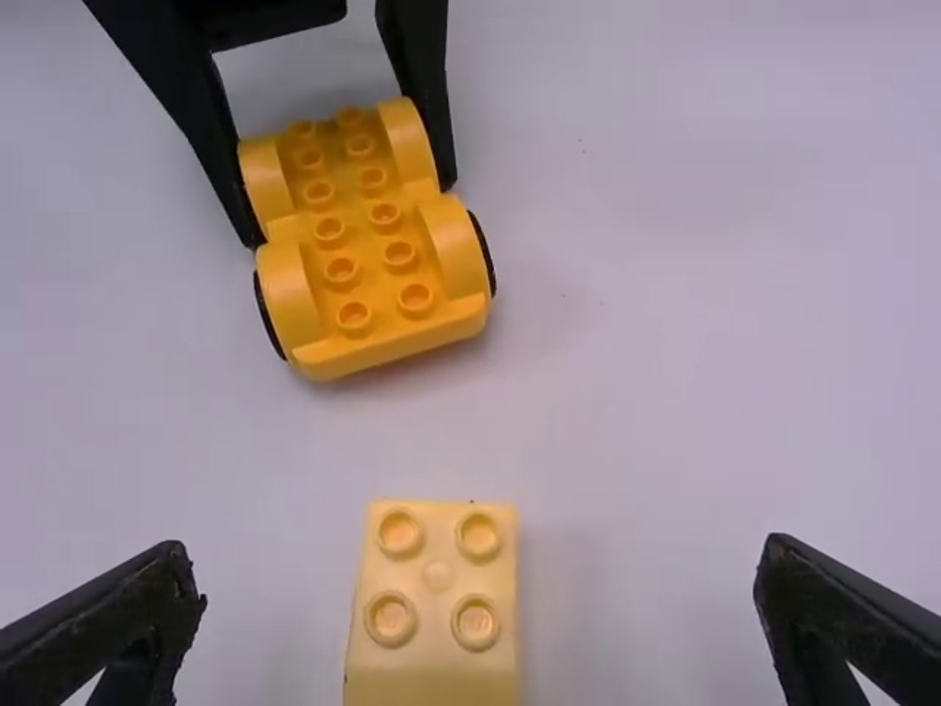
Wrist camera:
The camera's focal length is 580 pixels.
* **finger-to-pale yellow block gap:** 20 millimeters
